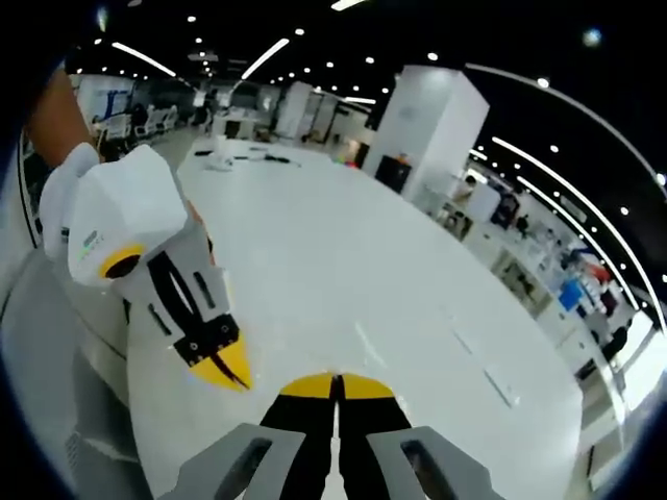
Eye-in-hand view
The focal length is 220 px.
### Tell me if the surface at (326, 170) is beyond 0.83 metres from the camera. Yes or no?
Yes

### Say the depth of the surface at (460, 173). (Unit: m)
2.4 metres

### Which of the surface at (300, 89) and the surface at (380, 139) is the camera farther from?
The surface at (300, 89)

### Is the distance from the camera to the surface at (421, 311) smaller than the distance from the camera to the surface at (437, 123)? Yes or no?
Yes

### Estimate the real-world distance between the surface at (421, 311) and the surface at (439, 345). (Unit: m)
0.1 metres

### How far is the surface at (439, 345) from where the picture was taken? (Unit: m)
0.4 metres

### need distance the surface at (460, 173) to the surface at (326, 170)
(Unit: m)
2.3 metres

### how far between the surface at (300, 89) and the surface at (380, 139)
(Unit: m)
3.1 metres

